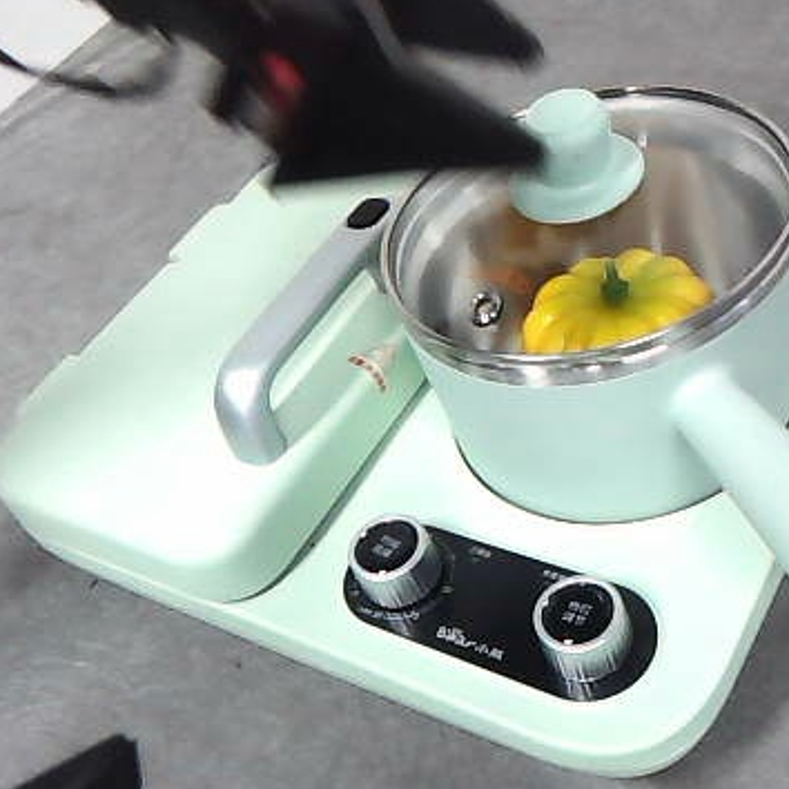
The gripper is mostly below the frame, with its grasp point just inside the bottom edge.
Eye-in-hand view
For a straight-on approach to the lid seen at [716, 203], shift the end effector 8.0 centimeters to the right and 4.7 centimeters up.
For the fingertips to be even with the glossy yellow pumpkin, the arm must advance 29.5 centimeters.
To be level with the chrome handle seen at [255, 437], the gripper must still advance 29.1 centimeters.
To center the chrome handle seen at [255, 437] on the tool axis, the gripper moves 10.3 centimeters to the left and 4.3 centimeters down.
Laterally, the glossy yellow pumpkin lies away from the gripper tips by 4.0 centimeters to the right.
